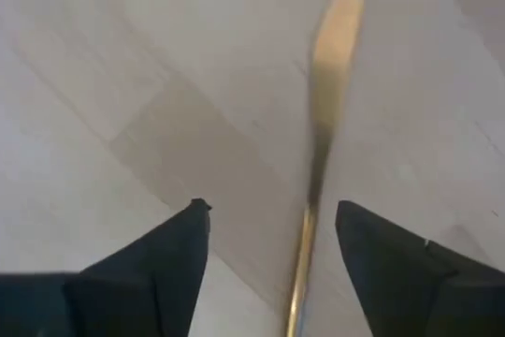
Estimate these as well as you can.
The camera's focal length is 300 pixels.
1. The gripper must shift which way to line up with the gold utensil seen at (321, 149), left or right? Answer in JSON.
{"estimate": "right"}
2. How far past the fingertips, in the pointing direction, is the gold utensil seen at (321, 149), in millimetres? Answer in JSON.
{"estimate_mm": 30}
